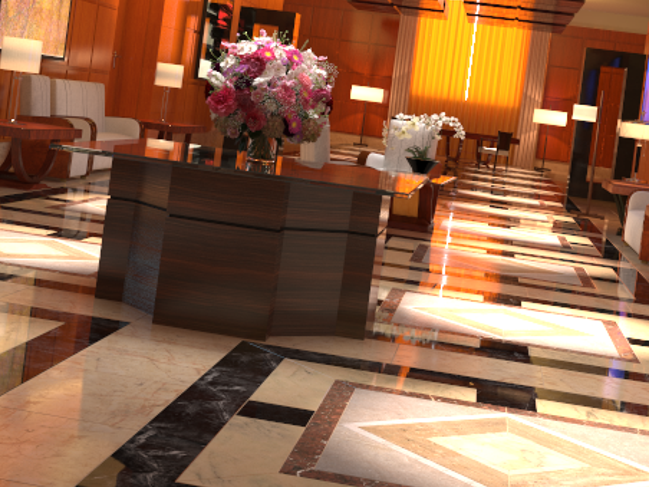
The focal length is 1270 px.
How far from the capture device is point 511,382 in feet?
18.2

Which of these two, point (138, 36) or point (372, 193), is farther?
point (138, 36)

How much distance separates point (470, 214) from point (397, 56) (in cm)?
1881

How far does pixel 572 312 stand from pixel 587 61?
13.9 metres

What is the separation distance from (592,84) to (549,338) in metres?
15.0

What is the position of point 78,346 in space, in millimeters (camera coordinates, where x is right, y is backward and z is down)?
(-973, -5091, 404)

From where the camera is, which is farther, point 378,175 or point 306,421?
point 378,175

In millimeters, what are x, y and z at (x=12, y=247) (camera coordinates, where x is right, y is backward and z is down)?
(-1819, -7437, 23)

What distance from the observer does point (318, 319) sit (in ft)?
19.6

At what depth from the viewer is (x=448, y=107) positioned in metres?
32.8

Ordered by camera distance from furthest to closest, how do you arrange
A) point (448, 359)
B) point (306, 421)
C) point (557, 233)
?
point (557, 233) > point (448, 359) > point (306, 421)

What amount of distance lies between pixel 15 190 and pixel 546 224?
6.39m

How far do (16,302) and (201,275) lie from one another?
0.87 meters

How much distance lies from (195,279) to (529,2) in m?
18.0

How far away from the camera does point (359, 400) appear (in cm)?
484

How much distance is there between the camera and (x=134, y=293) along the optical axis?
6.09 m

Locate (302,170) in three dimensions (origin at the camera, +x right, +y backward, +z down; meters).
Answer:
(-0.11, -6.04, -0.35)

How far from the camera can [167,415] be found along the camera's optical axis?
14.0 ft

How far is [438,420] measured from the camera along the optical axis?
15.4 feet

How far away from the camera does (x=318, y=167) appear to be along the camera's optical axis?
647cm

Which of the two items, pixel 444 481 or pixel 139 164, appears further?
pixel 139 164

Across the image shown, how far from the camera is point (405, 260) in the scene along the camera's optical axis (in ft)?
30.7

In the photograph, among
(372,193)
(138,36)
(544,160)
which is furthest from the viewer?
(544,160)
